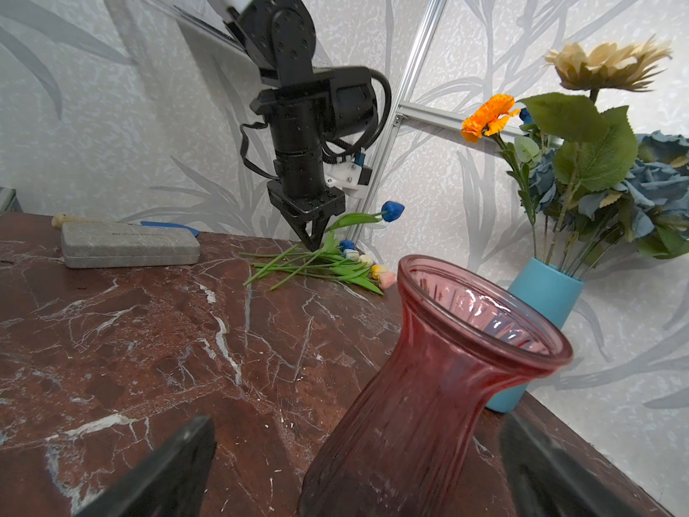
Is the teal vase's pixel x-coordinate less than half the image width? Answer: no
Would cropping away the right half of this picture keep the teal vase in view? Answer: no
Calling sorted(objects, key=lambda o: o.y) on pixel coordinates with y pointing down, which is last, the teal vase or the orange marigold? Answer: the teal vase
